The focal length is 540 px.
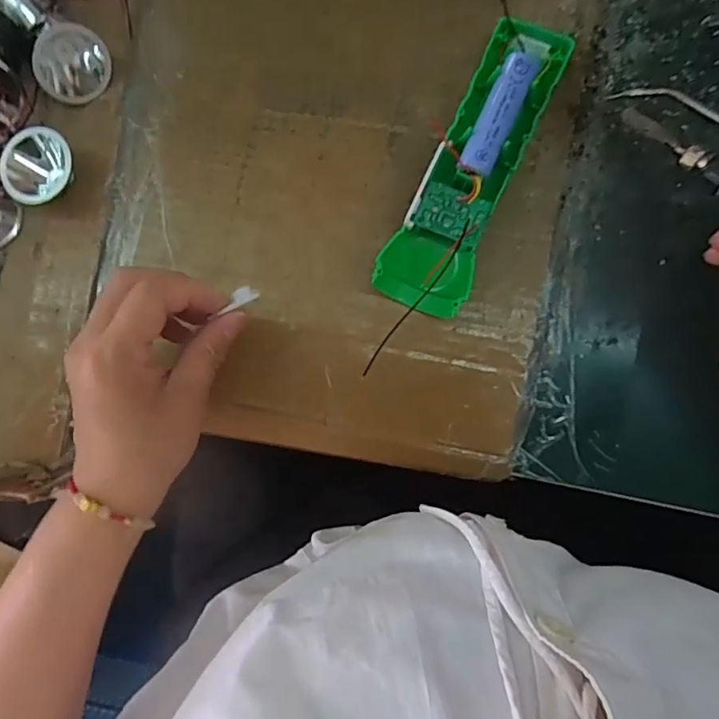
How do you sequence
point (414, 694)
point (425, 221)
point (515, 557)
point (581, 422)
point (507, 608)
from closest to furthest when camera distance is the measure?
point (414, 694) → point (507, 608) → point (515, 557) → point (425, 221) → point (581, 422)

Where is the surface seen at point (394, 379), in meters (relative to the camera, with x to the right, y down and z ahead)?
(0.019, 0.012, 0.325)

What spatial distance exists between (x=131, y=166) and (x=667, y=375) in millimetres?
336

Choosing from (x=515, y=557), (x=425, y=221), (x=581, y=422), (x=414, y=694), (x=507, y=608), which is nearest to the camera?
(x=414, y=694)

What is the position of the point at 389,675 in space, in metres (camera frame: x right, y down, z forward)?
(0.009, 0.109, 0.190)

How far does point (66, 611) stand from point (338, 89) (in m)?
0.31

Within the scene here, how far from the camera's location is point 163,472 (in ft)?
0.82

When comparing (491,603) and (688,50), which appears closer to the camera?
(491,603)

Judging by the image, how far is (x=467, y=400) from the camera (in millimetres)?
324

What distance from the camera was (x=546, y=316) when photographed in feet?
1.06

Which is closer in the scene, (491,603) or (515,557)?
(491,603)

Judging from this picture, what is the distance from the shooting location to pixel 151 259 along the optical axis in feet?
1.07

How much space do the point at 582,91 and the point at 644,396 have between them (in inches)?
6.83

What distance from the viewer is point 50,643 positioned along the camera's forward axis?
223 millimetres

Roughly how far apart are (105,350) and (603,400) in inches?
10.53

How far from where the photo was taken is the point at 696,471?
328 millimetres

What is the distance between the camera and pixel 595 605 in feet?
0.73

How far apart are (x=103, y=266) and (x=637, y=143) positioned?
314mm

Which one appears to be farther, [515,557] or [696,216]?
[696,216]

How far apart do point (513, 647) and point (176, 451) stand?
0.535 feet

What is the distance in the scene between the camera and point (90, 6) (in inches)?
12.30

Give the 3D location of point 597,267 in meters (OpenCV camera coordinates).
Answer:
(0.131, -0.052, 0.322)

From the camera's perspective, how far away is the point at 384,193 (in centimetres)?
32.3
